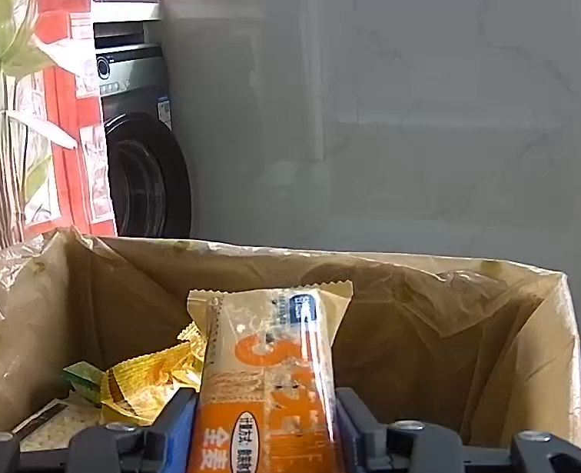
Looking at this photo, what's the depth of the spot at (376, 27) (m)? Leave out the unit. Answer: 1.29
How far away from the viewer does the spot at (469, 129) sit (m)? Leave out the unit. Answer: 1.30
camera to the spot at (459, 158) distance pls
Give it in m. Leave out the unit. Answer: 1.33
